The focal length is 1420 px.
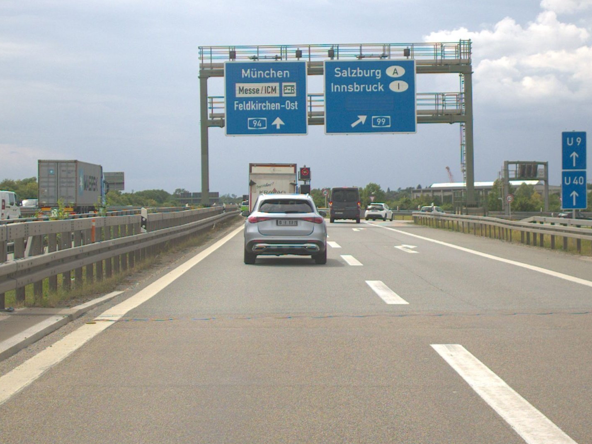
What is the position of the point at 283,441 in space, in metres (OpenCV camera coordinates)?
(-0.08, 1.34, 8.77)

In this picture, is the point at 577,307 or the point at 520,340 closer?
the point at 520,340

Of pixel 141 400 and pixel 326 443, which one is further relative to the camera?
pixel 141 400

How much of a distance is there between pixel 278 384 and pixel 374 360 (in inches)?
73.7

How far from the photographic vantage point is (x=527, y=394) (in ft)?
36.0

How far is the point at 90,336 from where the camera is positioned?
15.0 m

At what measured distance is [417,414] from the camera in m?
9.87

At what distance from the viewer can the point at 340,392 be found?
11.0 metres

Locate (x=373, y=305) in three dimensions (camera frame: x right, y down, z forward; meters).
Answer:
(1.07, 1.15, 19.60)

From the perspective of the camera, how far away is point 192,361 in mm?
12860

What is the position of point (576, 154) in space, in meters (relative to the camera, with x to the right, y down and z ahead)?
(9.15, -2.17, 46.32)

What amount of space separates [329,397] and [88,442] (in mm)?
2544

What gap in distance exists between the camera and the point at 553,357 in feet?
43.6

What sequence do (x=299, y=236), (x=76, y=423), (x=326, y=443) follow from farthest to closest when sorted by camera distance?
(x=299, y=236), (x=76, y=423), (x=326, y=443)

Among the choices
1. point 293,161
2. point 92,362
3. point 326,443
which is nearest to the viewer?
point 326,443

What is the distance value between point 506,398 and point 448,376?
124 cm

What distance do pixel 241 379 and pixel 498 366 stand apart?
243 cm

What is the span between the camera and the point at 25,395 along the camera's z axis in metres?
10.7

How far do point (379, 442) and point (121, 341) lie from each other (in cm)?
624

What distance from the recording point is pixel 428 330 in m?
15.9

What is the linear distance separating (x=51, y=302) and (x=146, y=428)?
30.8 ft

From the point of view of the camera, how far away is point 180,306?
19.3 meters

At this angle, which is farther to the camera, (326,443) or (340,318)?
(340,318)
